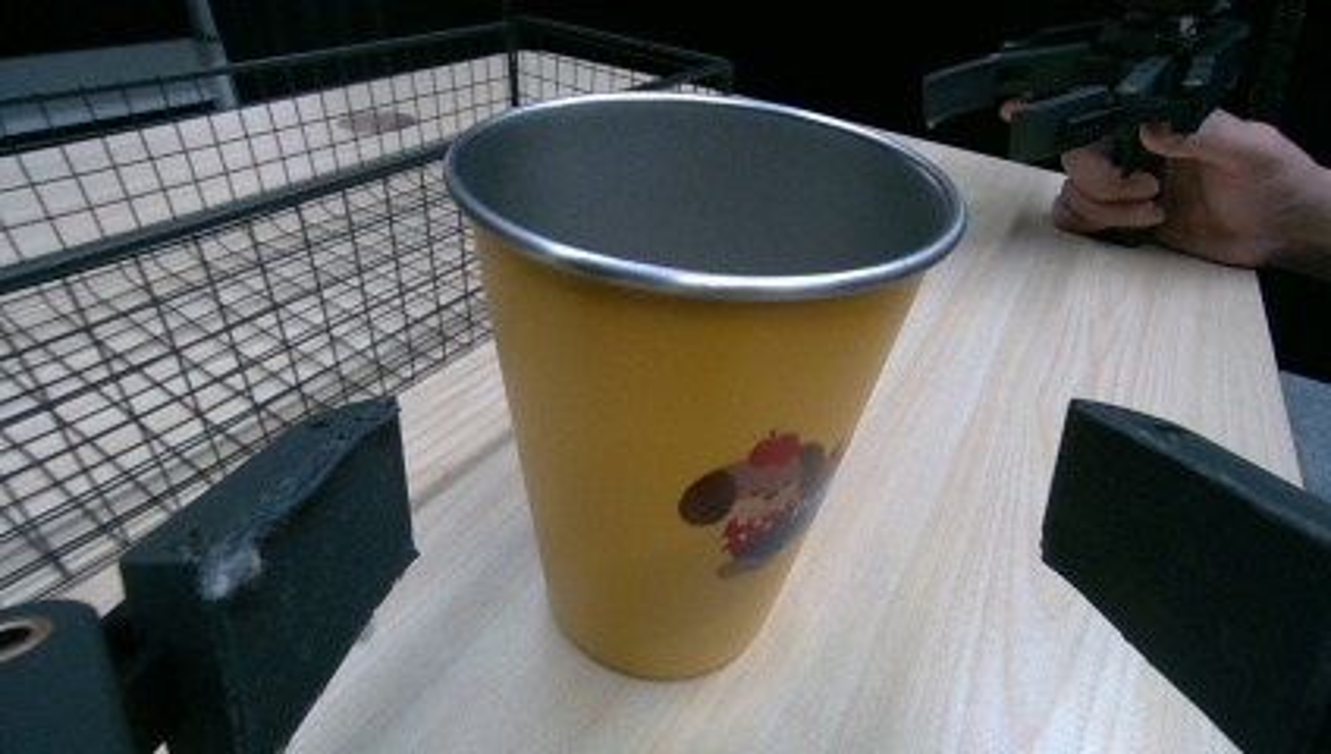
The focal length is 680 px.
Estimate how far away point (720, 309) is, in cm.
8.5
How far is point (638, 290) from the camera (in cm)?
8.5
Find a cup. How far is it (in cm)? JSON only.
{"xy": [714, 230], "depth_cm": 15.7}
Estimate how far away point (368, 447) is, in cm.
7.7
